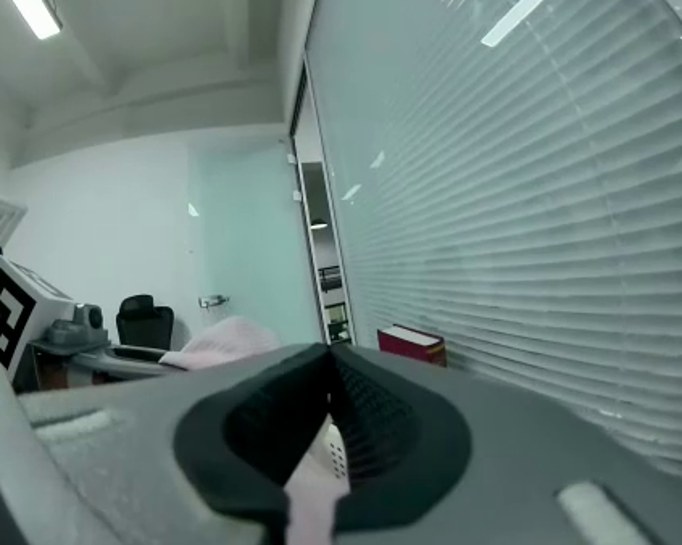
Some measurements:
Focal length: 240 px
Along the optical axis, the point at (281,26) is offset behind the point at (486,142) by 1.23 m.
The camera's distance to the point at (110,203) comes out to 1.57 m.
The vector from the point at (281,26) to the point at (231,200) has a length of 1.81 m.
The estimated depth of the point at (281,124) from the camera is 1.98 m.
The camera's distance to the point at (302,341) comes out to 2.03 m.
